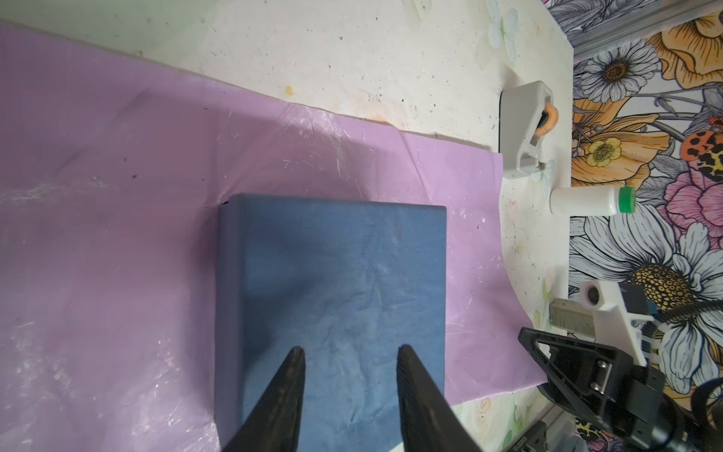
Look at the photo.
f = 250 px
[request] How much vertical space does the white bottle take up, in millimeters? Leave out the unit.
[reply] 106
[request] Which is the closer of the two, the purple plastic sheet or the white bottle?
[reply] purple plastic sheet
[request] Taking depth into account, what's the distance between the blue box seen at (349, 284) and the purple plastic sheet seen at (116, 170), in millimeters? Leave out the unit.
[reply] 132
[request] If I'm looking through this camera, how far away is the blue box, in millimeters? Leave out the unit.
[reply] 125
